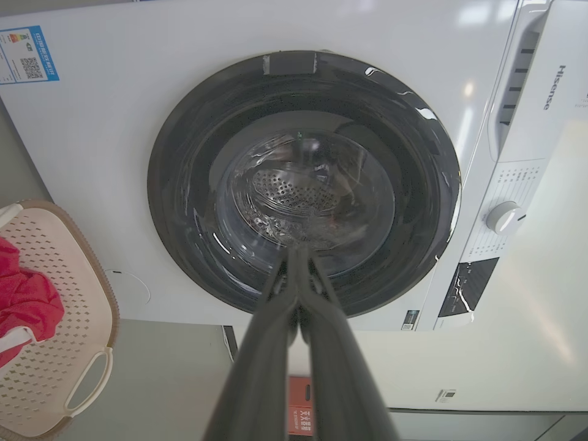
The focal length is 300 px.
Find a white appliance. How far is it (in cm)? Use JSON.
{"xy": [96, 68], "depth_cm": 42.4}
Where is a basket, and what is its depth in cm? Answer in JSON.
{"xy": [25, 412], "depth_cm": 41.6}
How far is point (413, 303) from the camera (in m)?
0.67
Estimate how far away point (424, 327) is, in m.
0.71
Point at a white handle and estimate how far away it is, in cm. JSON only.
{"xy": [71, 412], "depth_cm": 43.7}
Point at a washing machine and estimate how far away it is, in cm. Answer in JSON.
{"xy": [243, 127], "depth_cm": 45.0}
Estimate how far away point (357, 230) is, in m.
0.58
